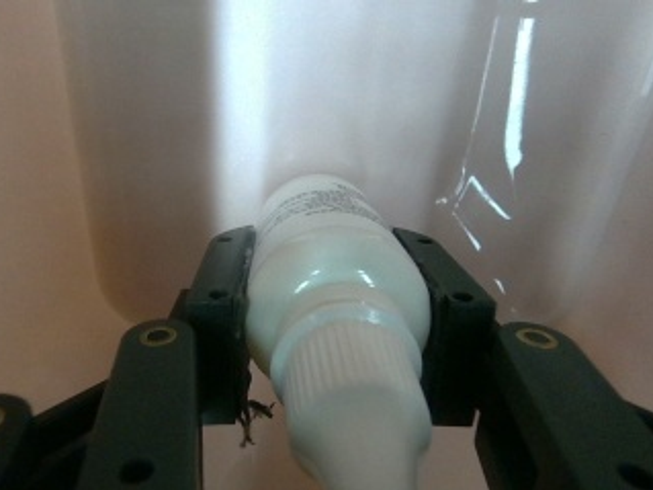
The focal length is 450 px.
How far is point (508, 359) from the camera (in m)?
0.066
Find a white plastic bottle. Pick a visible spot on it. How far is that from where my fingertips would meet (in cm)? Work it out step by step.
Where the fingertips would meet: at (310, 271), depth ~ 11.2 cm
White plastic bottle: at (338, 318), depth ~ 6.7 cm
Ahead = object depth - fingertip depth = 6.7 - 11.2 = -4.5 cm
Right of the fingertips ~ 0.1 cm
Down from the fingertips ~ 0.4 cm
Straight-line distance = sqrt(ahead**2 + right**2 + down**2) = sqrt((-4.5)**2 + 0.1**2 + 0.4**2) = 4.5 cm
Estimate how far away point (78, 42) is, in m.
0.106
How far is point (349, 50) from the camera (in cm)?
10.5
